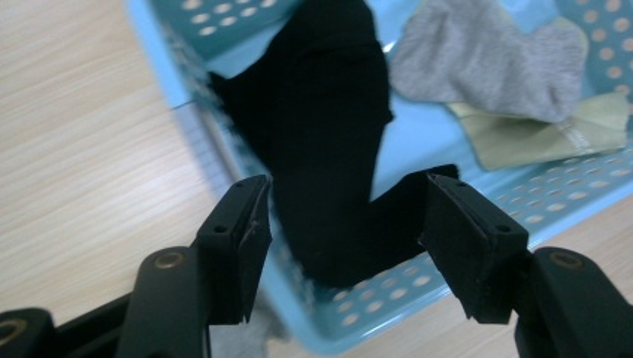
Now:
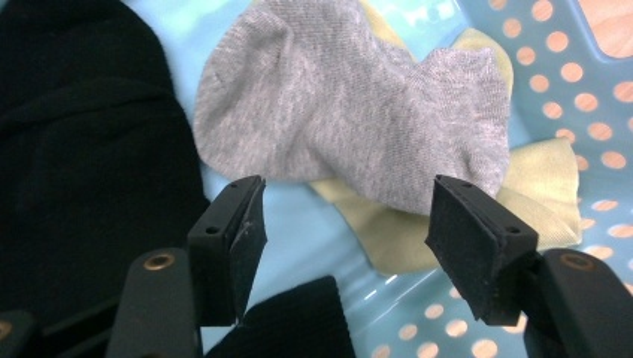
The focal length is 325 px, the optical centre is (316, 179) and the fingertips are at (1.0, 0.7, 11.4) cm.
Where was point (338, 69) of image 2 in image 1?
[478, 35]
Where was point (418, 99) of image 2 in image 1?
[527, 52]
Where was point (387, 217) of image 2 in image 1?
[493, 131]
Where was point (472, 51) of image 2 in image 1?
[563, 27]
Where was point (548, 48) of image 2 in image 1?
[614, 29]
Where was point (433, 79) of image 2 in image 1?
[537, 43]
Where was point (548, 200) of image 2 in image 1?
[604, 127]
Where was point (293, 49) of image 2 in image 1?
[451, 23]
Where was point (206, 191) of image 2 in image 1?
[390, 105]
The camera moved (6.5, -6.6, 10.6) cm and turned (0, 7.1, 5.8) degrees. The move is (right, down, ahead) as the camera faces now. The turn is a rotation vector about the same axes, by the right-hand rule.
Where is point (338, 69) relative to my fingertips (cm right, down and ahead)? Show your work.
Same point in image 1: (478, 35)
Lens distortion: small
With the camera's turn undone = (478, 35) rotated by (0, -7.1, -5.8) degrees = (416, 29)
Disparity in x = 416 − 338 = 78 px
Pixels from centre = 416 − 316 = 100 px
Depth = (focal length × move right − pixels from centre × move ahead) / disparity = (325 × 6.5 − 100 × 10.6) / 78 = (2112.5 − 1060) / 78 = 1052.5 / 78 = 13.5 cm
Right of the camera = (x − centre x) × depth / focal length = (338 − 316) × 13.5 / 325 = 0.9 cm
Down from the camera = (y − centre y) × depth / focal length = (69 − 179) × 13.5 / 325 = -4.6 cm
Offset = (right, down, depth) − fingertips = (0.9, -4.6, 13.5) − (1.0, 0.7, 11.4) = (-0.1, -5.3, 2.1) cm
Between the fingers? no
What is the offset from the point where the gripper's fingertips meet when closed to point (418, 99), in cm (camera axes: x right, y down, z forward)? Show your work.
Same point in image 1: (527, 52)
Lens distortion: small
With the camera's turn undone = (527, 52) rotated by (0, -7.1, -5.8) degrees = (461, 43)
Disparity in y = 43 − 99 = -56 px
Pixels from centre = 43 − 179 = -136 px
Depth = (focal length × move down − pixels from centre × move ahead) / disparity = (325 × (-6.6) − (-136) × 10.6) / (-56) = (-2145 − (-1441.6)) / (-56) = -703.4 / (-56) = 12.6 cm
Right of the camera = (x − centre x) × depth / focal length = (418 − 316) × 12.6 / 325 = 4.0 cm
Down from the camera = (y − centre y) × depth / focal length = (99 − 179) × 12.6 / 325 = -3.1 cm
Offset = (right, down, depth) − fingertips = (4.0, -3.1, 12.6) − (1.0, 0.7, 11.4) = (3.0, -3.8, 1.2) cm
Between the fingers? no
